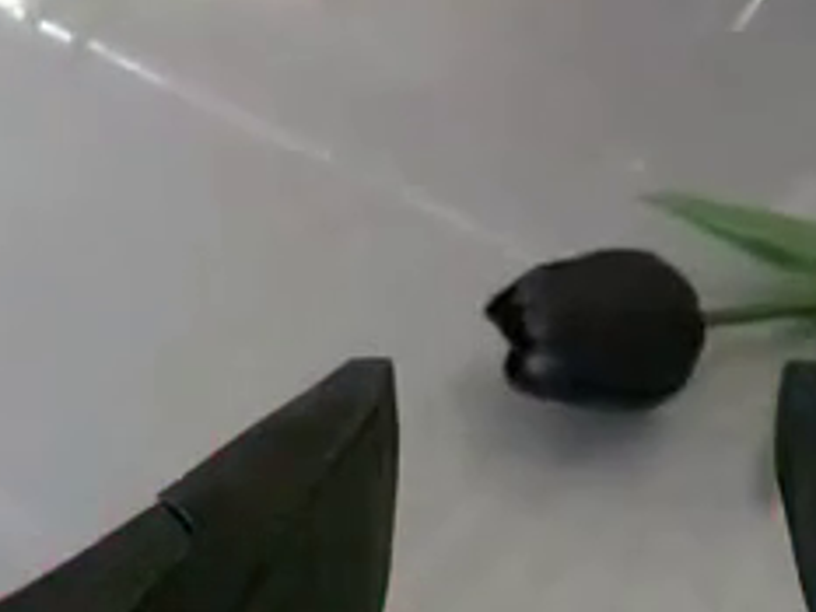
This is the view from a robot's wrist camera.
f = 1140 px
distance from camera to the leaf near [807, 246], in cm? About 29.3 centimetres.
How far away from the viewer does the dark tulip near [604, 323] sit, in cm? I'd estimate 24.1 centimetres.
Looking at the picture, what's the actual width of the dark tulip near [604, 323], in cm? I'd put it at 3.2 centimetres.
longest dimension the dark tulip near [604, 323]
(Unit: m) Roughly 0.046 metres at its longest.
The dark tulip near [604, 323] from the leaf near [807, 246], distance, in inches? Estimated: 3.1 inches.
